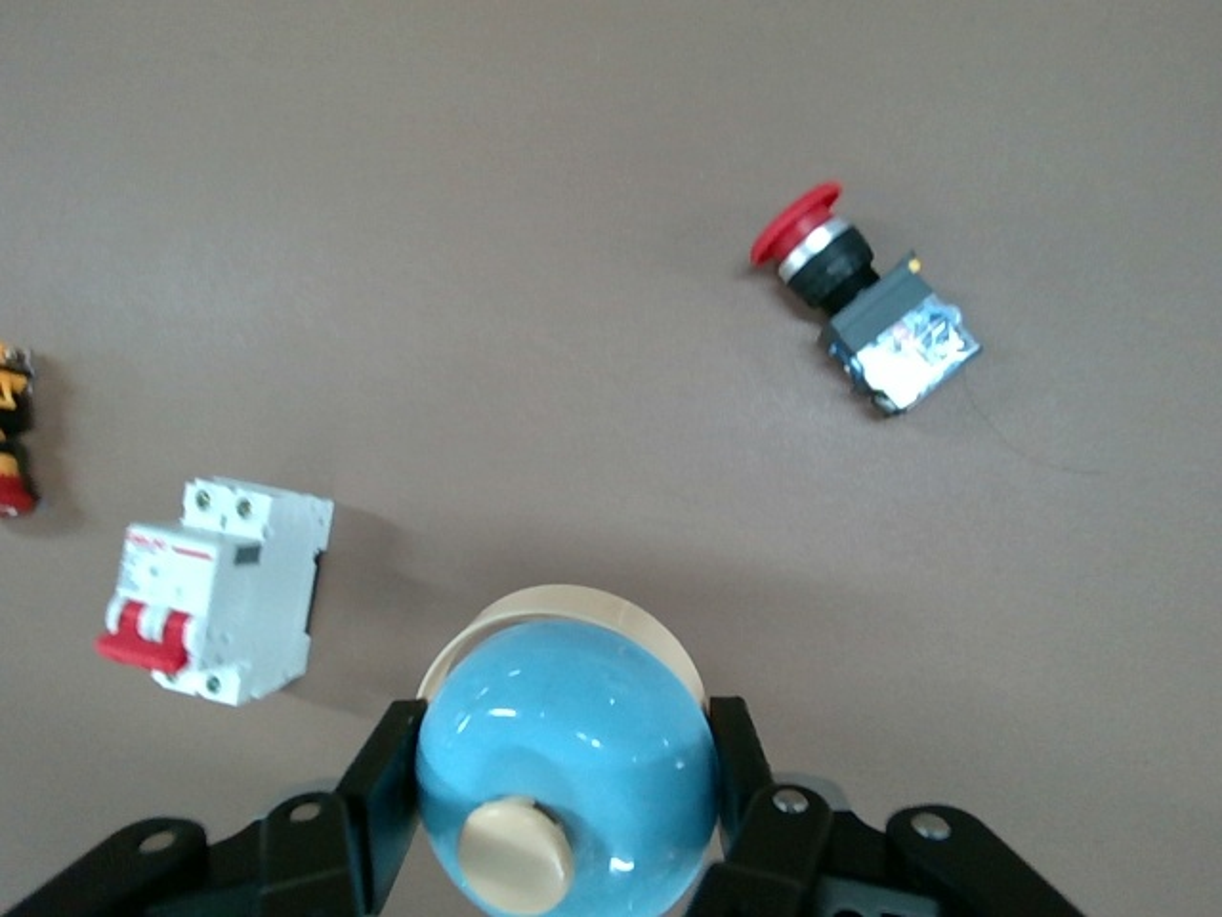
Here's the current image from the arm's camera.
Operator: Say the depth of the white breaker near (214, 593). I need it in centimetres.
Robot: ~24.3 cm
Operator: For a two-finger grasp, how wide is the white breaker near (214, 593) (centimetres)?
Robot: ~7.0 cm
